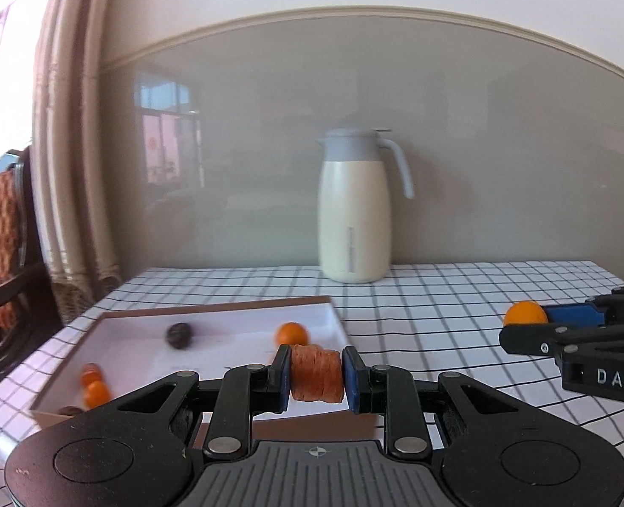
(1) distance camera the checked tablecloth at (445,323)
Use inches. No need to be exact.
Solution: 16 inches or so.
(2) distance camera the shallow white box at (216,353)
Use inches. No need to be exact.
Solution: 14 inches or so.
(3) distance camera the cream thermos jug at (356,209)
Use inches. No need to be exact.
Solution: 21 inches or so.
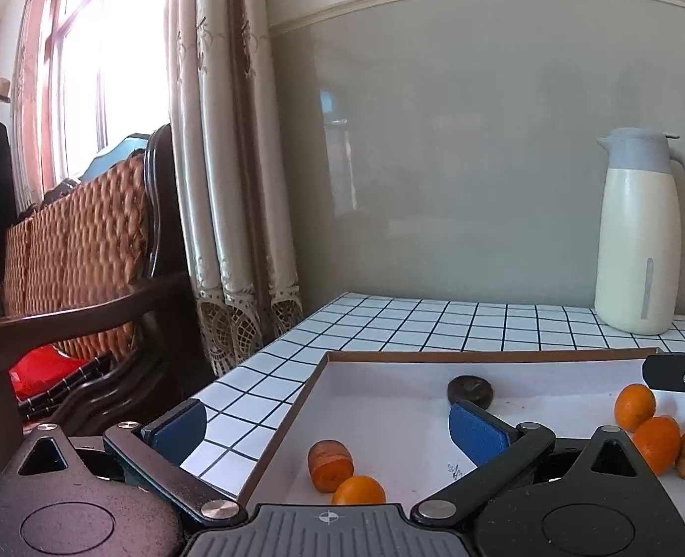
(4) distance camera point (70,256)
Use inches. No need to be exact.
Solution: 35 inches or so.
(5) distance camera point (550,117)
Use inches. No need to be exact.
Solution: 19 inches or so.
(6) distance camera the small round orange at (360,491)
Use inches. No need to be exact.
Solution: 7 inches or so.
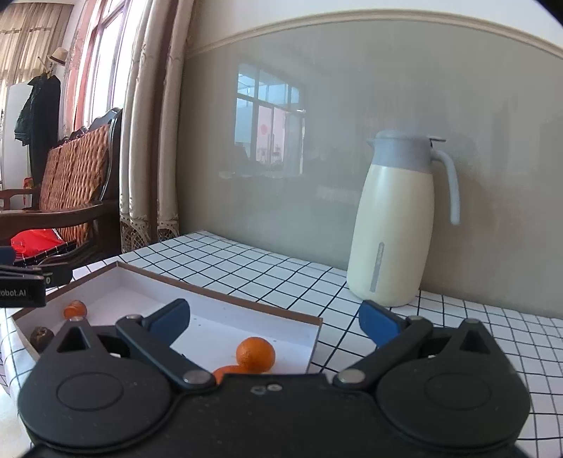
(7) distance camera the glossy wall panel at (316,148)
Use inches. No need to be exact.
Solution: 20 inches or so.
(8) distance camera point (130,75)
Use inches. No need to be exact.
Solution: 23 inches or so.
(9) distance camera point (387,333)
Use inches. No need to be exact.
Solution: 4 inches or so.
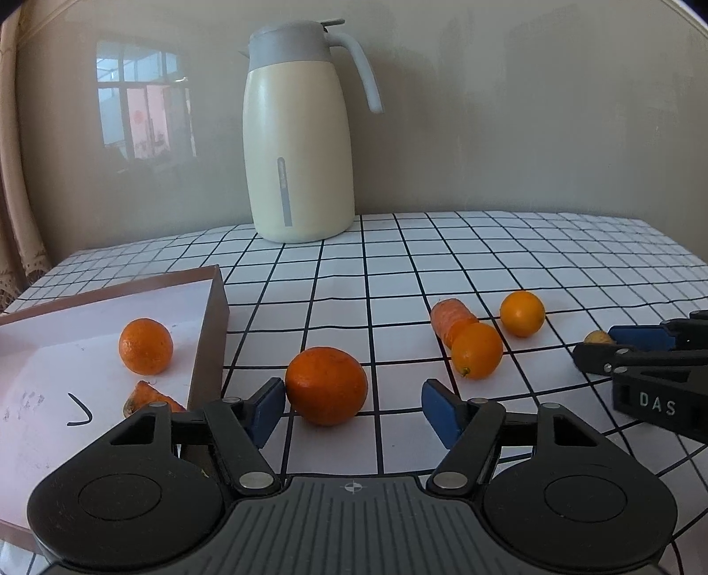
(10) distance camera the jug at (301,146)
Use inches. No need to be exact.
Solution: 13 inches or so.
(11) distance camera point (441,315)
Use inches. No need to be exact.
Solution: 8 inches or so.
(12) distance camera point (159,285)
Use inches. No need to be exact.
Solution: 9 inches or so.
